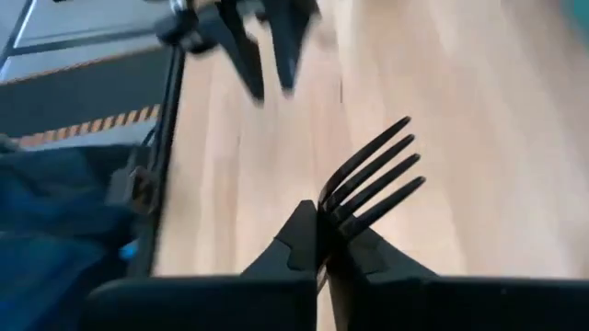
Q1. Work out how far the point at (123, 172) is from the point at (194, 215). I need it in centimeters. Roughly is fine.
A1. Around 9 cm.

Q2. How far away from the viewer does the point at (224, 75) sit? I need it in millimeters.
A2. Its depth is about 444 mm.

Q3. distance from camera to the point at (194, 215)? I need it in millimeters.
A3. I'd say 359 mm.

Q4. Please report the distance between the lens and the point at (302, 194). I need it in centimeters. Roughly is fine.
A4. Looks like 35 cm.

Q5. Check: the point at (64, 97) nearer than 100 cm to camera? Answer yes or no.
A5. No.

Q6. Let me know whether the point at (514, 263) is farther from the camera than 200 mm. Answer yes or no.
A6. Yes.

